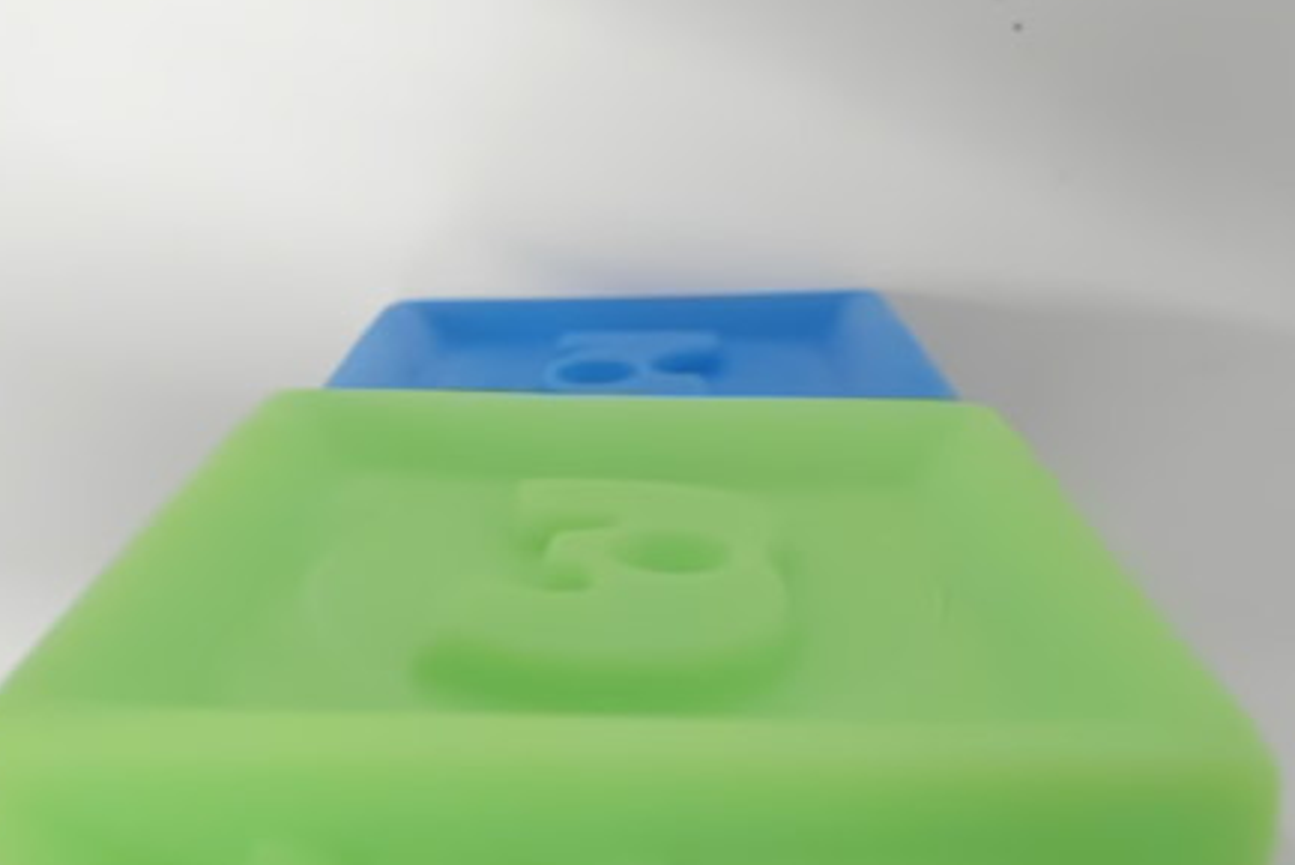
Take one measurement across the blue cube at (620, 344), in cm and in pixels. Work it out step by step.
Physical span ≈ 5.5 cm
Endpoints: (360, 344), (916, 344)
Span in the image = 916 - 360 = 556 px
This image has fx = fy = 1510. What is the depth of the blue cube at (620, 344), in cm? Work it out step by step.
Distance = focal length · physical span / span in the image = 1510 · 5.5 / 556 = 14.9 cm
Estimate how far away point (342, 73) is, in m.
0.158
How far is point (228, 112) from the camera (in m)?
0.160
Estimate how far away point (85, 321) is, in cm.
16.6
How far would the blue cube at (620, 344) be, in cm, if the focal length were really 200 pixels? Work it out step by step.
Distance = focal length · physical span / span in the image = 200 · 5.5 / 556 = 2.0 cm
